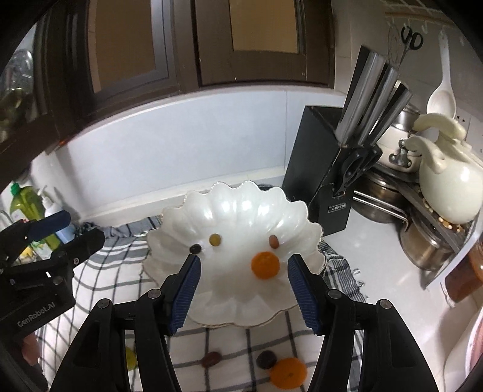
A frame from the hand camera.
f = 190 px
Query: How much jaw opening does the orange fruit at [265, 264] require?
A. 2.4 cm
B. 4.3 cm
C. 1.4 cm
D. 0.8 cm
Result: B.
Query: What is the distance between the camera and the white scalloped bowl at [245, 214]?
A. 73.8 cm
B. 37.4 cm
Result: B.
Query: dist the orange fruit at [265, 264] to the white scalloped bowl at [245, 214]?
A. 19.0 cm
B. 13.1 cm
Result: B.
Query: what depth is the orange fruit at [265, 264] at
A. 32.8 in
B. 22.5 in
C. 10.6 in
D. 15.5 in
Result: C.
